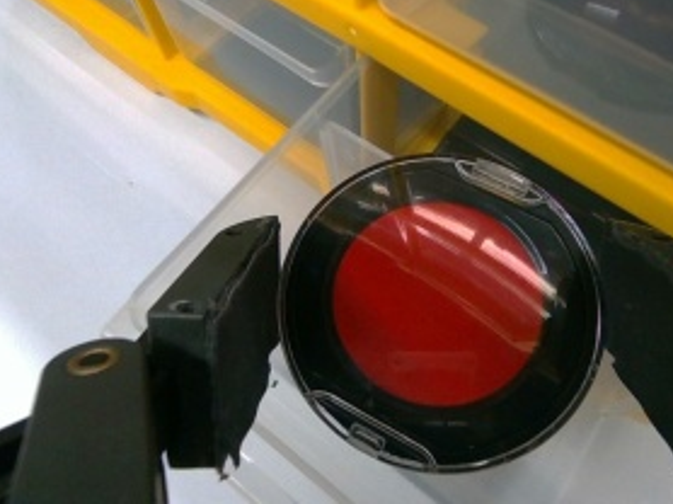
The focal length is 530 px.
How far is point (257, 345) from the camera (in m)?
0.082
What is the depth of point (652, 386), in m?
0.079
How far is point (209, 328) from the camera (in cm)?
6.5
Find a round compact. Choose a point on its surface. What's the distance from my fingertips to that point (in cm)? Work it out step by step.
Where the fingertips would meet: at (428, 243), depth ≈ 11.2 cm
Round compact: at (441, 299), depth ≈ 8.4 cm
Ahead = object depth - fingertip depth = 8.4 - 11.2 = -2.8 cm
Right of the fingertips ≈ 0.0 cm
Down from the fingertips ≈ 0.7 cm
Straight-line distance = √(ahead² + right² + down²) = √((-2.8)² + 0.0² + 0.7²) = 2.9 cm
